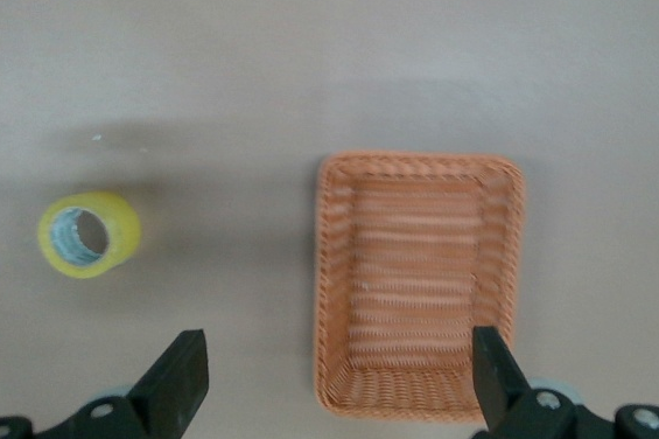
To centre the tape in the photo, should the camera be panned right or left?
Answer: left
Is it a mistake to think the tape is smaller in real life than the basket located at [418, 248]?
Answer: no
